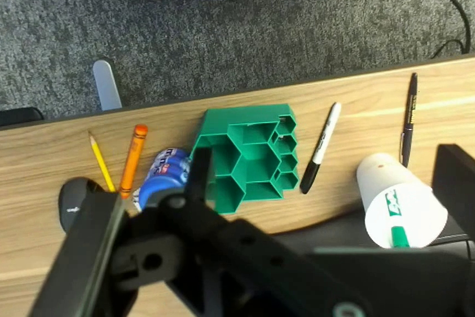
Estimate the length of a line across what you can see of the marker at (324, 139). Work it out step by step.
Real size ≈ 13.6 cm
Edge pixels: (302, 193), (339, 104)
Apparent size = √((339 - 302)² + (193 - 104)²) = 96 px
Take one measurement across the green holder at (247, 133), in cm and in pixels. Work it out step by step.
Real size ≈ 12.0 cm
Edge pixels: (242, 106), (248, 201)
Apparent size = √((248 - 242)² + (201 - 106)²) = 95 px
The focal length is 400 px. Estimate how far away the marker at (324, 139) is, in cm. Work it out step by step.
Distance from the camera = focal length × real size / apparent size = 400 × 13.6 / 96 = 56.7 cm
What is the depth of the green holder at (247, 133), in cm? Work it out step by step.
Distance from the camera = focal length × real size / apparent size = 400 × 12.0 / 95 = 50.5 cm
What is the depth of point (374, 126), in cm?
54.3
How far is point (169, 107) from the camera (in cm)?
53.2
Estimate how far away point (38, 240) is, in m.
0.60
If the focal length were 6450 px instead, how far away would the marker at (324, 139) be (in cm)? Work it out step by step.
Distance from the camera = focal length × real size / apparent size = 6450 × 13.6 / 96 = 913.8 cm
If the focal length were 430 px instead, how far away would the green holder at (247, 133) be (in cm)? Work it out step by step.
Distance from the camera = focal length × real size / apparent size = 430 × 12.0 / 95 = 54.3 cm
